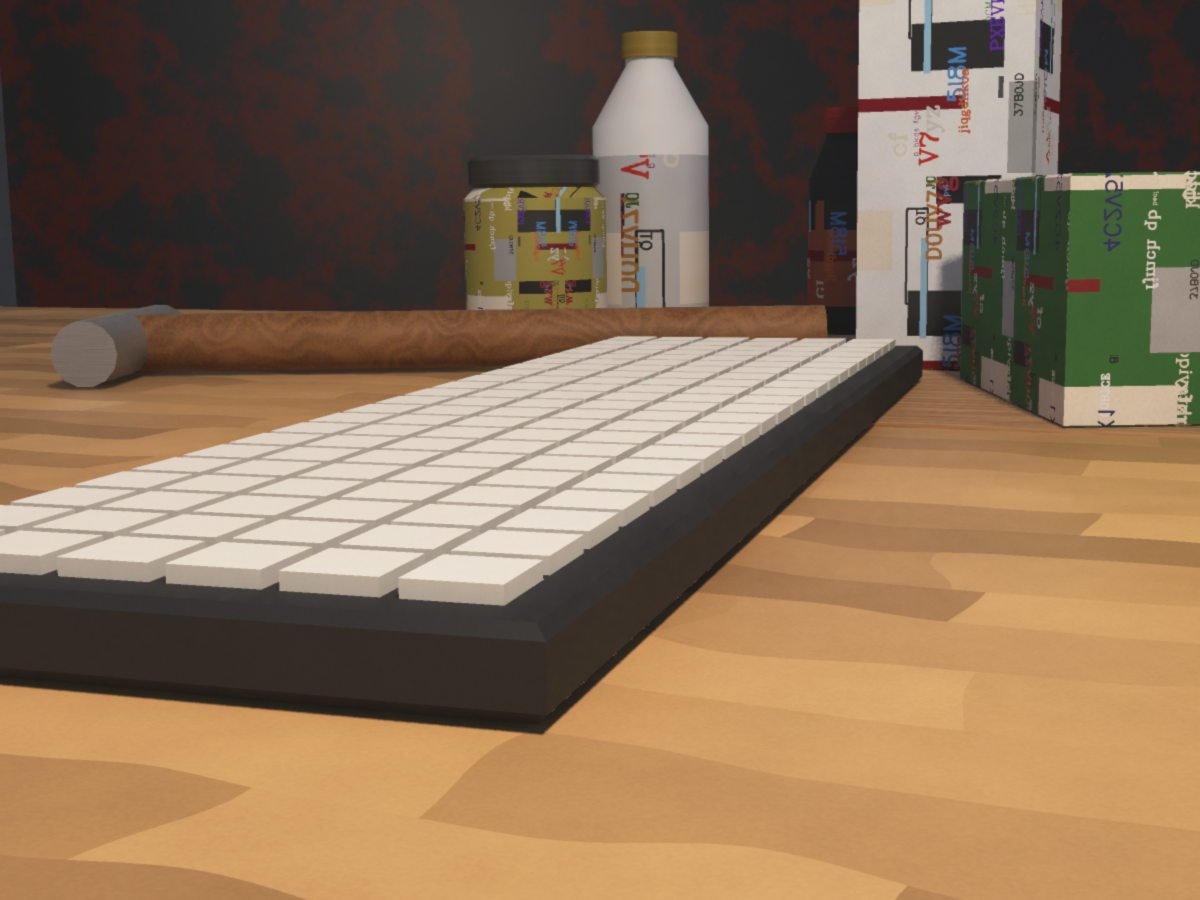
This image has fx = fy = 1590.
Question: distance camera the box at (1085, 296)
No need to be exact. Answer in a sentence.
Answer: In this image, the depth of the box at (1085, 296) is roughly 48 cm.

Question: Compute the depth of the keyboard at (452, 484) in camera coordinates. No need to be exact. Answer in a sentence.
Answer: The picture puts the keyboard at (452, 484) at a depth of 30 cm.

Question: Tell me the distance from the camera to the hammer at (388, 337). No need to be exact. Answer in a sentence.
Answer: Measured from the camera, the hammer at (388, 337) is 68 cm away.

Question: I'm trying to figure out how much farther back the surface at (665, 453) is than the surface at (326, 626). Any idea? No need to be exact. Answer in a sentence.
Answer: From the viewpoint, the surface at (665, 453) is farther than the surface at (326, 626) by approximately 12 cm.

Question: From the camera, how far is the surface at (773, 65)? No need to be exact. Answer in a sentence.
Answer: Judging by eye, the surface at (773, 65) is 313 cm from the camera.

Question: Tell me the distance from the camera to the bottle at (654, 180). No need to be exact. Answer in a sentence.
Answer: The distance from the camera to the bottle at (654, 180) is 83 cm.

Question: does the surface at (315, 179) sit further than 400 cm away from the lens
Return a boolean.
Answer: false

